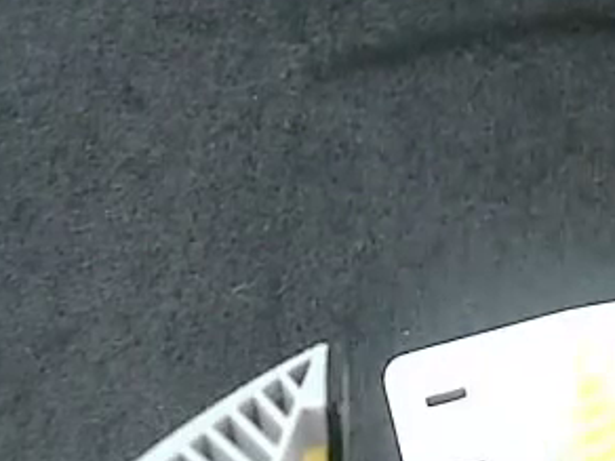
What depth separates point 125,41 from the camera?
198 mm

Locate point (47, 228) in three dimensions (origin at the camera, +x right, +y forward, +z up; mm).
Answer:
(-50, 189, 0)

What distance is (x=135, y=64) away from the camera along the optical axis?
196 millimetres

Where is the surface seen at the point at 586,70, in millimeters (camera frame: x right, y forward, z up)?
(53, 179, 31)

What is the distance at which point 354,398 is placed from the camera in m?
0.168

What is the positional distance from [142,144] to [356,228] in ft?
0.152

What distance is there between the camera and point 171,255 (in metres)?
0.182

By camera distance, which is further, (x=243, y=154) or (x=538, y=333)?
(x=243, y=154)

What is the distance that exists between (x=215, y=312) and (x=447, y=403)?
0.054 m

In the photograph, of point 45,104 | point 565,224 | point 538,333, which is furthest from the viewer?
point 45,104

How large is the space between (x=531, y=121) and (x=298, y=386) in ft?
0.271

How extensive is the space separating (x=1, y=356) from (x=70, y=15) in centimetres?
7.1

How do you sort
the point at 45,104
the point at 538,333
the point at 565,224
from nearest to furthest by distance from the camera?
1. the point at 538,333
2. the point at 565,224
3. the point at 45,104

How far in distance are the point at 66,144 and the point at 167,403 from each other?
0.185 ft

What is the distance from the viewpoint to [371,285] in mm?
174

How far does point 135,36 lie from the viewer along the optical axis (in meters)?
0.198

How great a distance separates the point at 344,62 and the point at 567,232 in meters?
0.055

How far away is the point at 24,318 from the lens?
18.4cm

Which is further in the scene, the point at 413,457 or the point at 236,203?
the point at 236,203

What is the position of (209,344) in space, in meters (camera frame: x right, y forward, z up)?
(-0.018, 0.176, -0.021)

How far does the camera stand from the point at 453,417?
5.47 inches

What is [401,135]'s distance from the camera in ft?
0.596

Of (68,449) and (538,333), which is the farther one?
(68,449)
